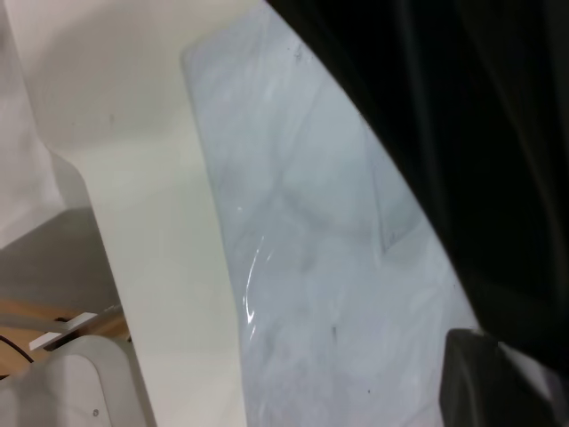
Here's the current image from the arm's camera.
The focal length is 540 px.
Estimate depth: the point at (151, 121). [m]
0.382

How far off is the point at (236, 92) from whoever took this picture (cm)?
36.1

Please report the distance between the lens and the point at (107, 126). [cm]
39.5

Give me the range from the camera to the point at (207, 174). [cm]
35.3

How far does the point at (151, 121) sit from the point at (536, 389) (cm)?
31.9

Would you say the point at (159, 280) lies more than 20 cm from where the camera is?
Yes

